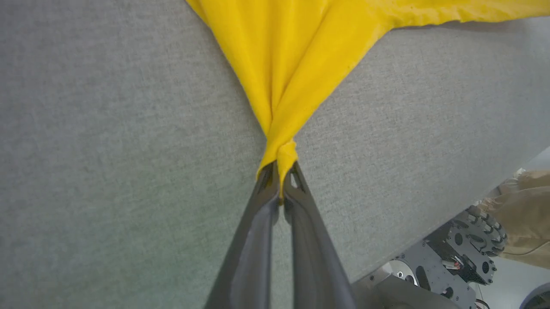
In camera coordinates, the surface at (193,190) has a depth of 11 cm.
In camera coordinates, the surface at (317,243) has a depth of 6 cm.
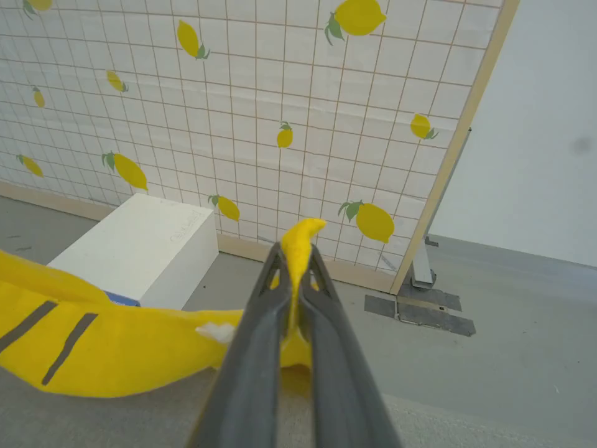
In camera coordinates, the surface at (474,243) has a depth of 83 cm.
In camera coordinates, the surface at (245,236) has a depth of 76 cm.
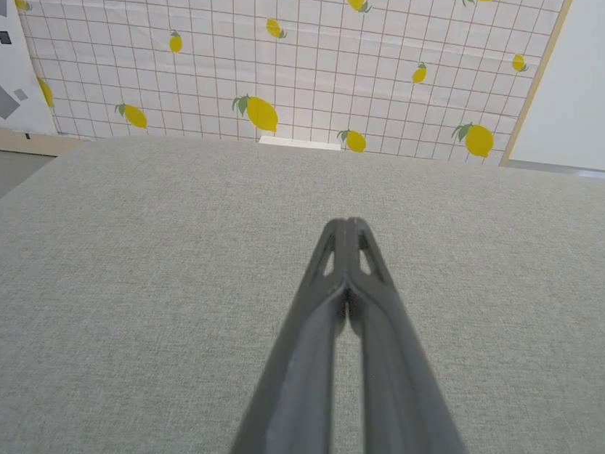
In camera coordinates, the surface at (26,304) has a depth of 24 cm.
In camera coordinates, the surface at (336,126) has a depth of 92 cm.
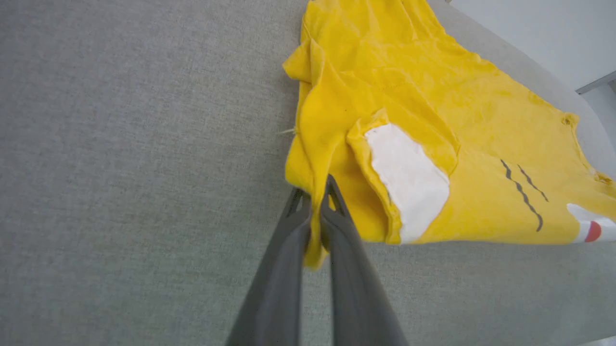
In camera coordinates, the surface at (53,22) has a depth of 14 cm.
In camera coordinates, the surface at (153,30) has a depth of 16 cm.
